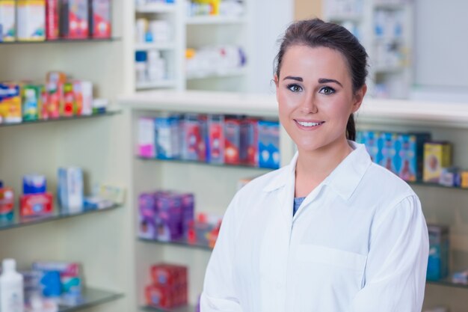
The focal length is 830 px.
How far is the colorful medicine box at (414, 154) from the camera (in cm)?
334.4
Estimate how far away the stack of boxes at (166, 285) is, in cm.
419.1
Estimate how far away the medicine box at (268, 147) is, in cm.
371.1
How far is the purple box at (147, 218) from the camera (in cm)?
418.0
